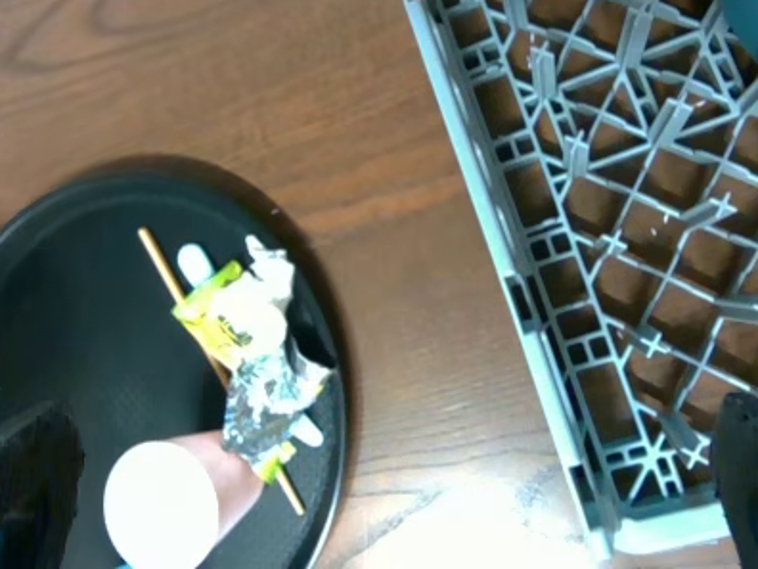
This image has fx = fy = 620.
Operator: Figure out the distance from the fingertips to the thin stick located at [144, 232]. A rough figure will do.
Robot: 43 cm
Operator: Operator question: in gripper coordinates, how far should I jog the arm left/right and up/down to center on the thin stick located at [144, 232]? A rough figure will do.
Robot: 20 cm to the left and 13 cm down
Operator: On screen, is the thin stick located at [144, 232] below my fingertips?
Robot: no
